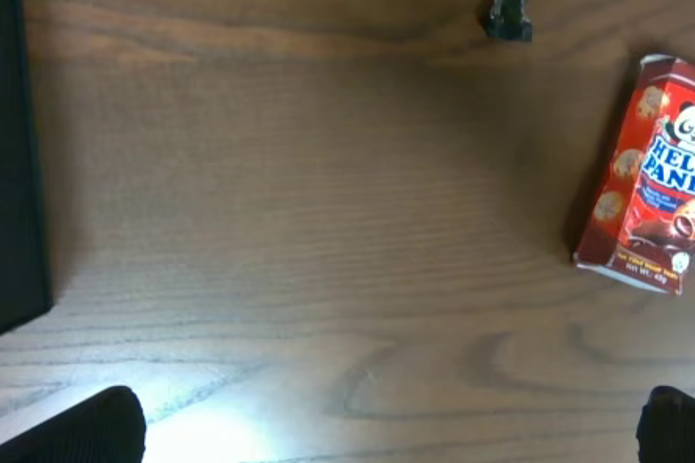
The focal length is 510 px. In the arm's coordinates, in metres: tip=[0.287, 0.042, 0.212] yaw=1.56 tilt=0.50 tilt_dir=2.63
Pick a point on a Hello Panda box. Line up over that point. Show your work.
Hello Panda box: pixel (678, 129)
Going straight down, the gripper lands at: (297, 301)
Error right in the picture ≈ 0.235 m
Error up in the picture ≈ 0.110 m
Picture right, in the arm's axes = (cos(yaw), sin(yaw)) = (cos(1.56), sin(1.56)) = (0.011, 1.000)
Picture up, in the arm's axes = (-sin(yaw), cos(yaw)) = (-1.000, 0.011)
Move = error right * picture right + error up * picture up = 0.235 * (0.011, 1.000) + 0.110 * (-1.000, 0.011) = (-0.107, 0.236) m
New position = tip + move = (0.287, 0.042) + (-0.107, 0.236) = (0.180, 0.278) m
Length of the move = sqrt((-0.107)^2 + 0.236^2) = 0.259 m
Already lined up (within 0.02 m)? 0.259 >= 0.02, so no
